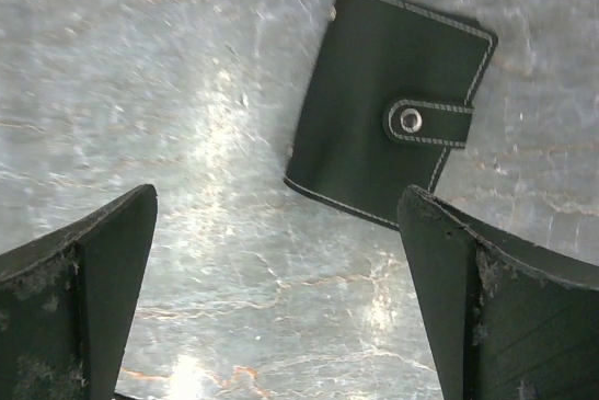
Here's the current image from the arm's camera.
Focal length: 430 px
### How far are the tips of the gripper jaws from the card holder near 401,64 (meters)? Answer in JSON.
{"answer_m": 0.100}

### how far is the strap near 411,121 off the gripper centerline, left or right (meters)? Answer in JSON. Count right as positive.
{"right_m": 0.064}

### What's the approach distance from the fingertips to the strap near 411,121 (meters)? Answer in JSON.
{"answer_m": 0.056}

